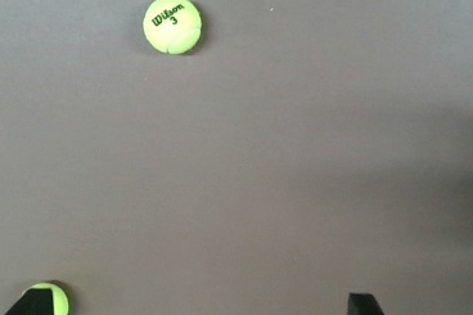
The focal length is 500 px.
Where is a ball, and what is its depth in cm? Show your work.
Location: (172, 23)
Edge pixels: (143, 25), (201, 25)
Size in pixels = 201 - 143 = 58 px
Actual size ≈ 6.7 cm
Depth = focal length * actual size / size in pixels = 500 * 6.7 / 58 = 57.8 cm
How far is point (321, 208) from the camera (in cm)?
66.9
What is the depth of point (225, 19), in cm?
62.9
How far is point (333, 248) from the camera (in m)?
0.679
